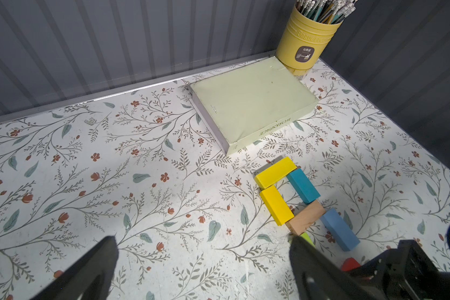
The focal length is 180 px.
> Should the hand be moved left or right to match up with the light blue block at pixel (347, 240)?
Right
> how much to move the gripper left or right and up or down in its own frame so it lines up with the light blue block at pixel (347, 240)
9.6 inches right, 7.4 inches down
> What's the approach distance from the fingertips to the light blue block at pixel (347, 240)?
About 5.5 inches
